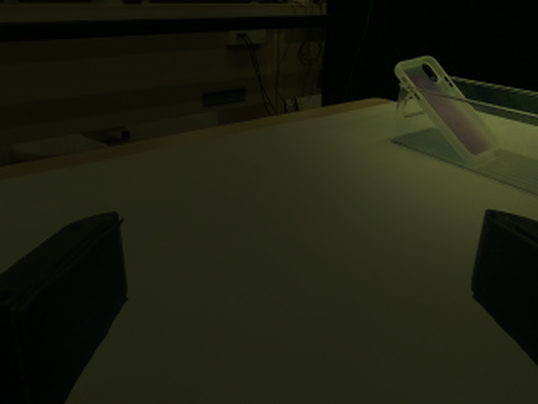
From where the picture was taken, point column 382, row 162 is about forty-two centimetres away.
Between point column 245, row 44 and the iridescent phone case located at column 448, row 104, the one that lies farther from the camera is point column 245, row 44.
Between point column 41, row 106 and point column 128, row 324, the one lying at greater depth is point column 41, row 106.
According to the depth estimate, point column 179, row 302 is twenty-three centimetres from the camera.
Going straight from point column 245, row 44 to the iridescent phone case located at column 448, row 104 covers one hundred twenty-seven centimetres.
